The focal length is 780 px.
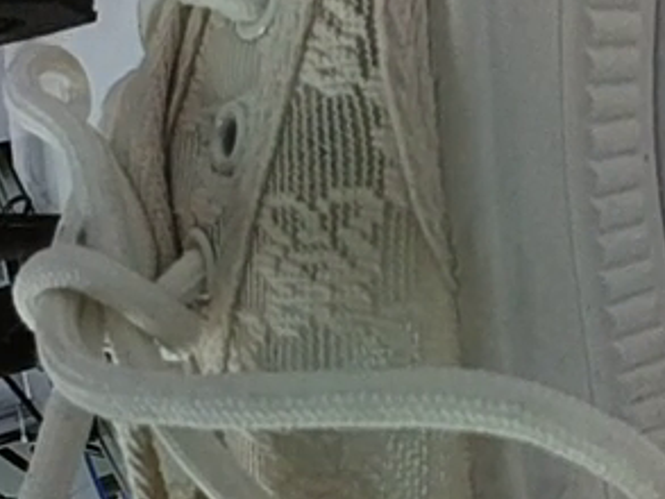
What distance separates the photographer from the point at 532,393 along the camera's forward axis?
0.257 feet

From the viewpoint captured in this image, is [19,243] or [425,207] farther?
[19,243]

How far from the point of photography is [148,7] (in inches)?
4.14

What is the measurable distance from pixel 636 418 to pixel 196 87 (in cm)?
7.6

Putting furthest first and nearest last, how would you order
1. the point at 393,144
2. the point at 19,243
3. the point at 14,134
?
1. the point at 14,134
2. the point at 19,243
3. the point at 393,144

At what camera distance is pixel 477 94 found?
8.4cm

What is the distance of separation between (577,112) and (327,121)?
35mm

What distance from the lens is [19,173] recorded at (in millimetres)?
609

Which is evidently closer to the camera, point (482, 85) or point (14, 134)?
point (482, 85)

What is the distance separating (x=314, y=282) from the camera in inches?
3.29

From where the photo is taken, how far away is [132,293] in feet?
0.28

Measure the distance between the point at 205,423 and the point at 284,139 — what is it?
31mm

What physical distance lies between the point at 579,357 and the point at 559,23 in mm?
43

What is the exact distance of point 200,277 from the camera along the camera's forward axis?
0.298ft

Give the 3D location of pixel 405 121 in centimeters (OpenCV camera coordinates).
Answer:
(0.7, -1.3, 8.1)

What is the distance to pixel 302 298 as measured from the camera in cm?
8.4

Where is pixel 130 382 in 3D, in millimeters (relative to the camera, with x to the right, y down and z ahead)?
(-21, 14, 79)

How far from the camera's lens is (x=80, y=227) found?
9.0cm

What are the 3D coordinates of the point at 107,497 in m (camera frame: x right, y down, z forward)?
(-0.165, 0.178, 0.533)

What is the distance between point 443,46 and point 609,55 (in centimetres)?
2.8

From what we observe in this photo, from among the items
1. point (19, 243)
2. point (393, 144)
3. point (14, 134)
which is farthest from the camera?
point (14, 134)

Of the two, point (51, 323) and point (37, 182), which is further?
point (37, 182)
